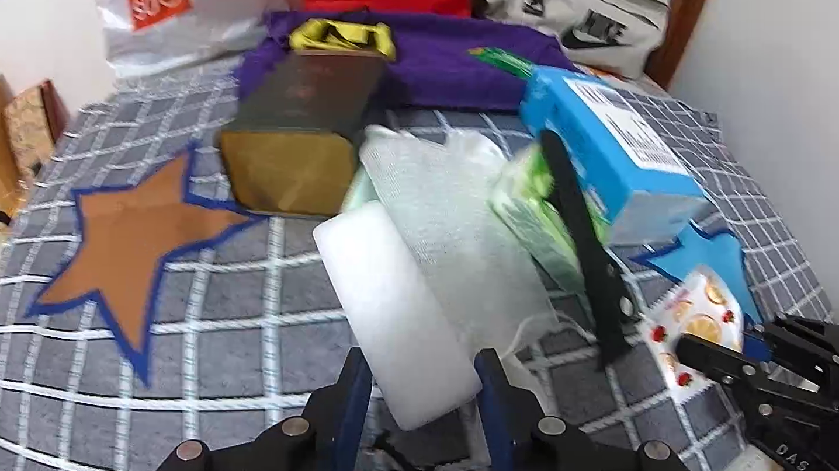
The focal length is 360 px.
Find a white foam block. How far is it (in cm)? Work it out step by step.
Location: (392, 306)
Edge pixels: (353, 334), (433, 294)
Span in pixels = √((433 − 353)² + (334 − 294)²) = 89 px
True span ≈ 3.1 cm
Depth = focal length × true span / span in pixels = 360 × 3.1 / 89 = 12.5 cm
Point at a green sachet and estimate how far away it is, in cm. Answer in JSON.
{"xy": [503, 58], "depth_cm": 37.6}
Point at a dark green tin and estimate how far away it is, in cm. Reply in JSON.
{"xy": [305, 136], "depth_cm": 16.0}
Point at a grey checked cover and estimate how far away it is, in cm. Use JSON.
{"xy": [205, 387], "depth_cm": 13.8}
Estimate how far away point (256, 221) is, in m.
0.200
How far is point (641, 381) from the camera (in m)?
0.169
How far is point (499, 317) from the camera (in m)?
0.161
